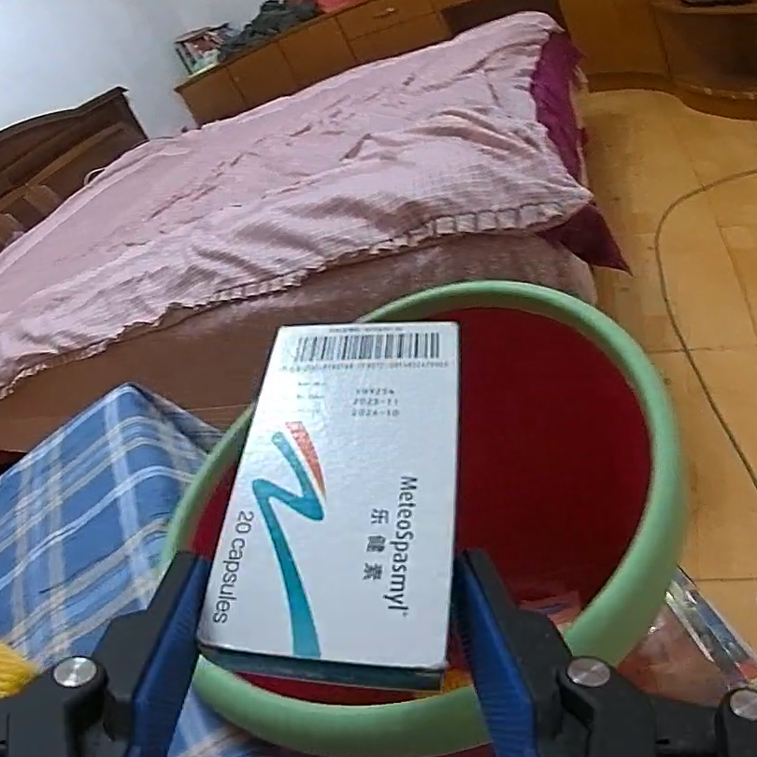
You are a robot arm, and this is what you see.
width across the white medicine box at x=346, y=505: 48 millimeters.
the white medicine box at x=346, y=505 camera depth: 116 millimeters.
